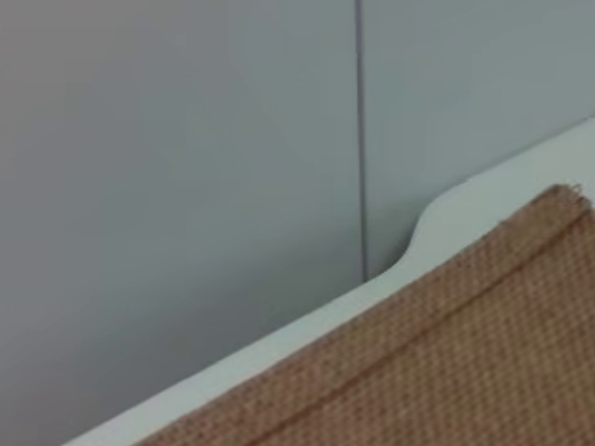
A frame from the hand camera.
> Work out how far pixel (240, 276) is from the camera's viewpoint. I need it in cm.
37.4 cm
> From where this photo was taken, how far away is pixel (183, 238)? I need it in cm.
35.2 cm
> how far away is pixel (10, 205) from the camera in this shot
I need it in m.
0.307 m
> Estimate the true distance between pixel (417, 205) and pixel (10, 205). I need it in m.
0.168 m
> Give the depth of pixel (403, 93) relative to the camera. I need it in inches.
15.7 in
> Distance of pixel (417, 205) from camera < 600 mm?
yes
